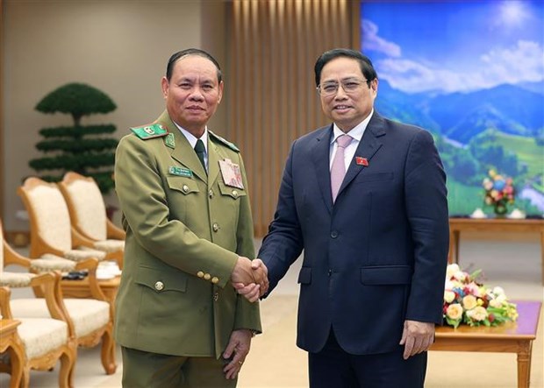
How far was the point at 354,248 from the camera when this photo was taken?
9.42 ft

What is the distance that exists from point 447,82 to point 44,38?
5.59 metres

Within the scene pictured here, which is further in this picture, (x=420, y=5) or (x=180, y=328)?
(x=420, y=5)

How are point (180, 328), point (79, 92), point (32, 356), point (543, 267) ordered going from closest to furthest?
point (180, 328) < point (32, 356) < point (543, 267) < point (79, 92)

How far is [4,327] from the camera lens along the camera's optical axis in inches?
179

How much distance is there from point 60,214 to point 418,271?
188 inches

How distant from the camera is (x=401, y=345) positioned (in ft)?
9.38

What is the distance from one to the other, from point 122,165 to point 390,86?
11293mm

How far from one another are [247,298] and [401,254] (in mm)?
472

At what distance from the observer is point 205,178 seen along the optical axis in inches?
117

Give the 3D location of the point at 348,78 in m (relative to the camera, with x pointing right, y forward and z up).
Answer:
(0.23, 2.91, 0.34)

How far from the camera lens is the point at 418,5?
45.1 feet

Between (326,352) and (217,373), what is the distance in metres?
0.34

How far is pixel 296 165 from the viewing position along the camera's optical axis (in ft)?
10.2

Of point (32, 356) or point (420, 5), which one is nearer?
point (32, 356)

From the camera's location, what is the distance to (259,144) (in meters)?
14.1

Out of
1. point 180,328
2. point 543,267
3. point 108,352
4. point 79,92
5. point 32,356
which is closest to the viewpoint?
point 180,328

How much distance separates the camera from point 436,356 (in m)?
6.25

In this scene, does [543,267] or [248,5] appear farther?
[248,5]

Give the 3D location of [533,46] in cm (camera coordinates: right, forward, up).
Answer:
(358, 1338, 202)

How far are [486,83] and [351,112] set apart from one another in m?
11.0

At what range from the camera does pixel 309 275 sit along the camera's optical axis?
2963 mm

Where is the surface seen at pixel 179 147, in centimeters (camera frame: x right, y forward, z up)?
(-28, 293, 14)
